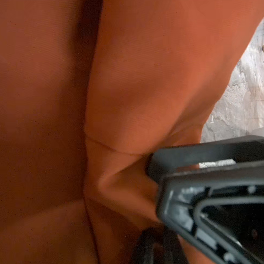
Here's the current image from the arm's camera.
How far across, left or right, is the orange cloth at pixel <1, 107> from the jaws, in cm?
Left 5.2 cm
